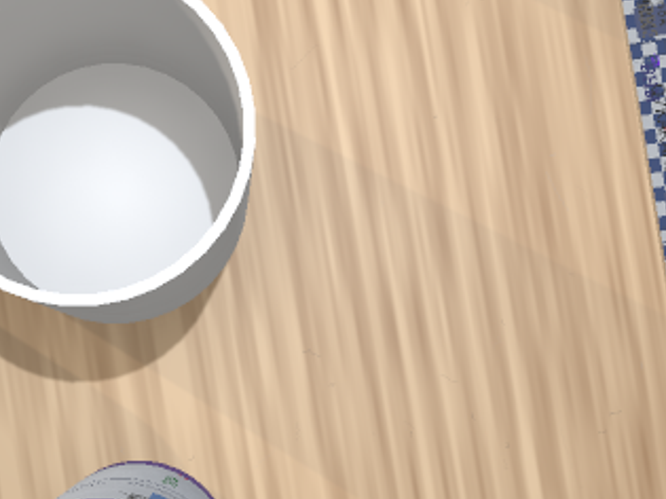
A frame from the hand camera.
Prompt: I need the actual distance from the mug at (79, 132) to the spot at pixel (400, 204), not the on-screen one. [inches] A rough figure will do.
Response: 4 in or so.

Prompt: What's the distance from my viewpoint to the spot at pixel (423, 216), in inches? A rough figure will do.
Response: 14 in, roughly.

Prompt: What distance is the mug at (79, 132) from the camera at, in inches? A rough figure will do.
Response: Its depth is about 14 in.

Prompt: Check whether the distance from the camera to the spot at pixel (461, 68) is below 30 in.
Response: Yes

